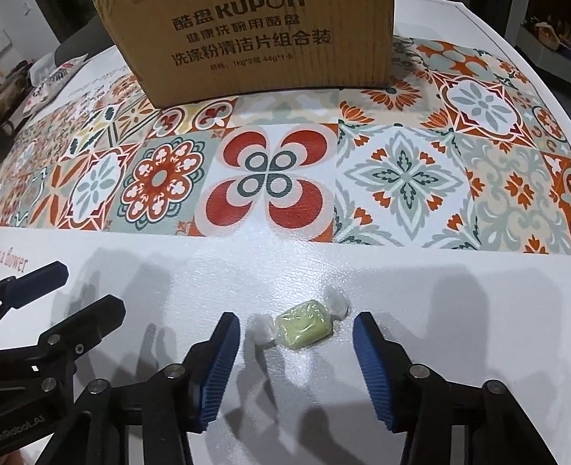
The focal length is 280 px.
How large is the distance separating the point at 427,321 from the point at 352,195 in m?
0.086

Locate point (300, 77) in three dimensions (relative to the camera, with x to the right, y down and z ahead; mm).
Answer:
(11, -132, 209)

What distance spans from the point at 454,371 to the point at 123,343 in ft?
0.646

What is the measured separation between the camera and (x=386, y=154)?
0.175 meters

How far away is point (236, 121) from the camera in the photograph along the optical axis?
0.217 metres

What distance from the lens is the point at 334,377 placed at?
12.1cm

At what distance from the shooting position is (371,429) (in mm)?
105

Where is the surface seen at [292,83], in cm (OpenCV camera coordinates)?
(0.5, -13.0, 21.6)

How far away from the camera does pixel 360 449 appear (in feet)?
0.331

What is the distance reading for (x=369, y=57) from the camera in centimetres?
17.9

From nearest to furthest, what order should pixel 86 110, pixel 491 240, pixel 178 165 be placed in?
pixel 491 240 < pixel 178 165 < pixel 86 110

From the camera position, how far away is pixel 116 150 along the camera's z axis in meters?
0.242

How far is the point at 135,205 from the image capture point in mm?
198

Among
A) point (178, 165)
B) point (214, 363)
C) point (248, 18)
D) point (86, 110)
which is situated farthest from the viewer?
point (86, 110)

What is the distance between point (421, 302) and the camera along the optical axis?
0.129 m

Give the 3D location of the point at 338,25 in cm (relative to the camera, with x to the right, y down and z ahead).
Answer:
(3.7, -15.2, 15.7)

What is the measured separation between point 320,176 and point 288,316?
9.1cm

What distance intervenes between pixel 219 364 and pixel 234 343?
0.025 meters

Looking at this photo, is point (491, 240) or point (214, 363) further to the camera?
point (491, 240)

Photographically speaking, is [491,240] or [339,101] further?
[339,101]

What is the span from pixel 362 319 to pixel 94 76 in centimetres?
67.8

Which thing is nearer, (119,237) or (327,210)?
(327,210)
